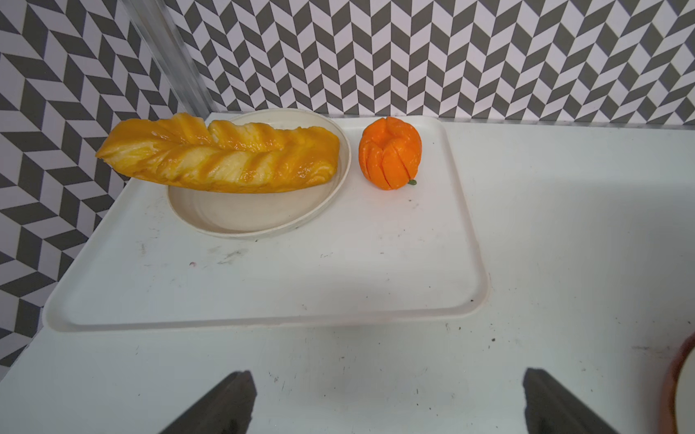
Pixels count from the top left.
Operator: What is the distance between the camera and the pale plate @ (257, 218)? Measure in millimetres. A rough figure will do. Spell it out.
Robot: three hundred four millimetres
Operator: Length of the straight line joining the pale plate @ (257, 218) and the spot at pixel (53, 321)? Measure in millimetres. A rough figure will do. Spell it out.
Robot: one hundred eighty-one millimetres
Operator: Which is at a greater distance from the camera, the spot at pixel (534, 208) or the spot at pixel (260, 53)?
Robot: the spot at pixel (260, 53)
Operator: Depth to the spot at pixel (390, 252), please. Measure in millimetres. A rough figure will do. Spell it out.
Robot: two hundred sixty-seven millimetres
